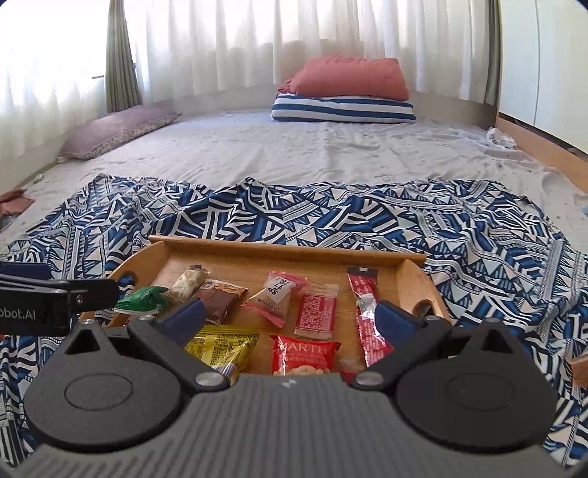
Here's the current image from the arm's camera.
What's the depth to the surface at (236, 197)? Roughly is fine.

47 centimeters

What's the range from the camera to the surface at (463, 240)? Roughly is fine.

35 centimeters

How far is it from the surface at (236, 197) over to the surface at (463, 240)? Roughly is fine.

38 centimeters

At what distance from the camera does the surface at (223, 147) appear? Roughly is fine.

82 centimeters

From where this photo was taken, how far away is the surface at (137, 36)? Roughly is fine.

119 centimeters

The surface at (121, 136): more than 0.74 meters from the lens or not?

yep

